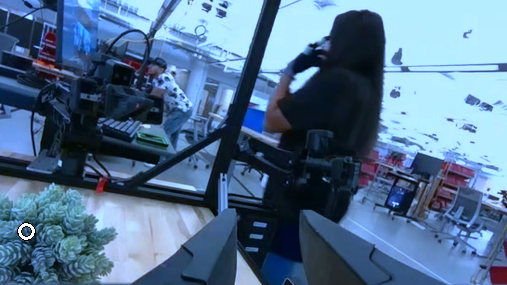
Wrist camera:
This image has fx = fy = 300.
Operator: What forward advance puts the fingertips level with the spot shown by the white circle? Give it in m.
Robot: 0.141m
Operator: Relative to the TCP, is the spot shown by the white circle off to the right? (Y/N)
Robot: N
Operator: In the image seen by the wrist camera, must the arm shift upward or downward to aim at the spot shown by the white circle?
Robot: down
